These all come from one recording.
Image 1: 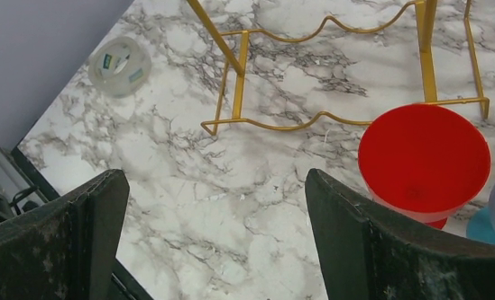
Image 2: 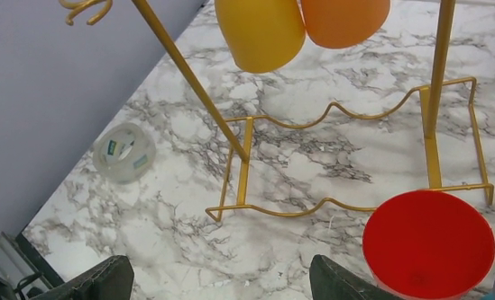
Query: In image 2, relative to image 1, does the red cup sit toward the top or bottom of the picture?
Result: bottom
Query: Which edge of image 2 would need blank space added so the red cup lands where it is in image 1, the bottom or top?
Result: bottom
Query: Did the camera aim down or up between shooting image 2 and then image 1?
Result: down
